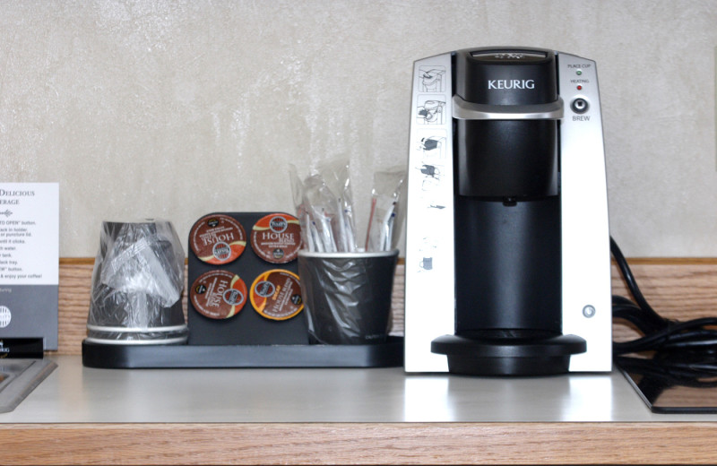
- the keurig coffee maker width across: 7 inches
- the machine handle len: 3 inches
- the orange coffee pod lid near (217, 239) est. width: 2 inches
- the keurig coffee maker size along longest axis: 11 inches
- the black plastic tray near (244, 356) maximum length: 11 inches
